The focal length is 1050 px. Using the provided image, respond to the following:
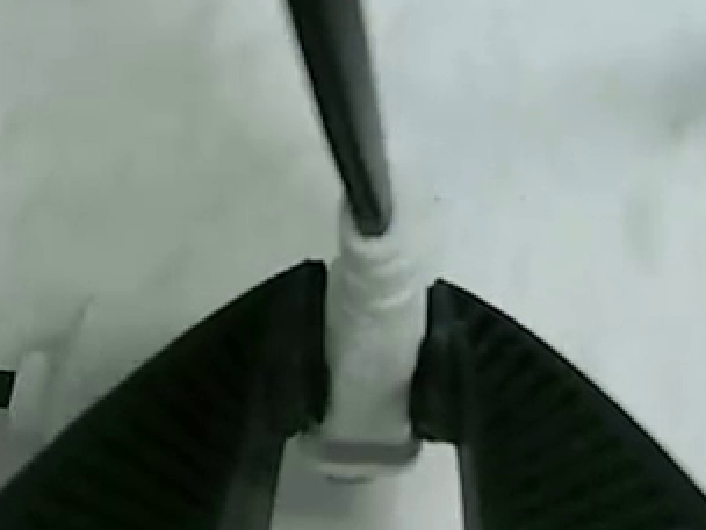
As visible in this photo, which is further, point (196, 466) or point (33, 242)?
point (33, 242)

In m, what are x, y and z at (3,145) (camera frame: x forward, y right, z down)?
(0.173, -0.057, -0.020)

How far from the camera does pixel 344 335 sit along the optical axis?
0.12 metres

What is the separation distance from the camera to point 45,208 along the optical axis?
0.17m

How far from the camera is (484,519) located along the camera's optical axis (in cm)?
9.6

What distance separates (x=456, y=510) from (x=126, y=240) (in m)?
0.07

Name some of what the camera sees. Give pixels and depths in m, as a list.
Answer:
- white two-prong plug [370,373]: 0.125 m

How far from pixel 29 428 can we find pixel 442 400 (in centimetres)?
6.6

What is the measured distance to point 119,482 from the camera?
3.89 inches

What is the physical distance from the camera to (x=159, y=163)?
17.1 centimetres

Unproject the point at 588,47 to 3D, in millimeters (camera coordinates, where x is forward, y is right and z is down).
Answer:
(176, 40, -37)

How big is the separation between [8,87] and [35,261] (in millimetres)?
31

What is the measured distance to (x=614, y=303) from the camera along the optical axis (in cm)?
16.3

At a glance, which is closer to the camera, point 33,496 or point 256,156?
point 33,496

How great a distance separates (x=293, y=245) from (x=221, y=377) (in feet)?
0.18

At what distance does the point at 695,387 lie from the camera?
0.16m

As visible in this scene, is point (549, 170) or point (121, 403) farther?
point (549, 170)

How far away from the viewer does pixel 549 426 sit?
0.11 metres
